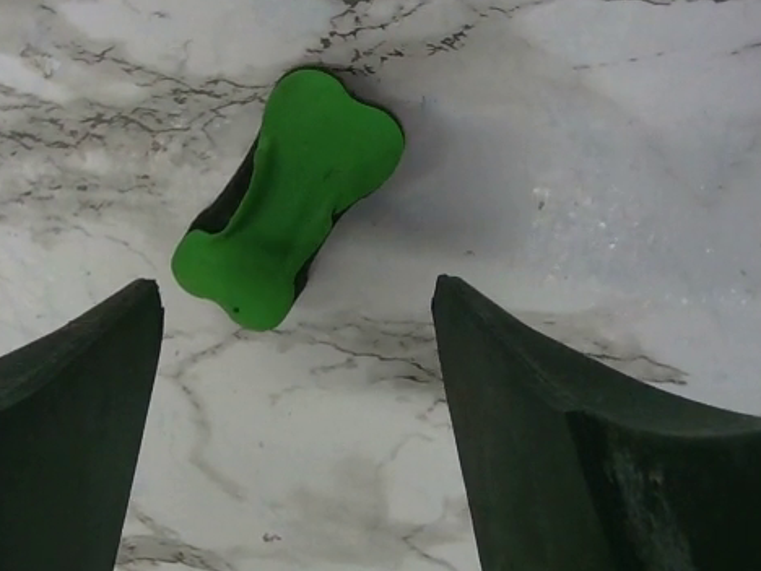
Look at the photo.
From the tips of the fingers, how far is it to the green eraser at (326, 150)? approx. 36 mm
